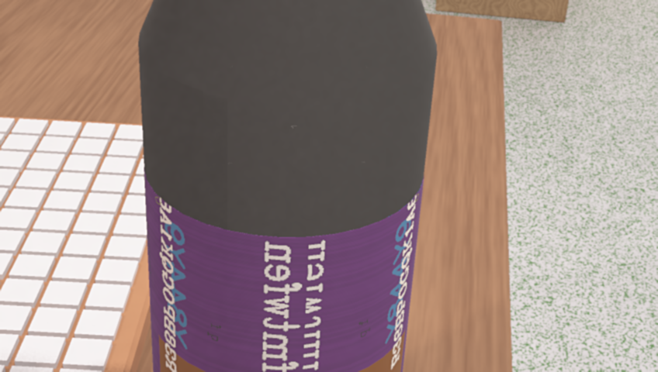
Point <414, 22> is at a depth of 249 mm.
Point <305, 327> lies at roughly 265 mm from the camera.
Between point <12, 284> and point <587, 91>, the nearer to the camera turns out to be point <12, 284>.
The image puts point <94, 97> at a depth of 653 mm.
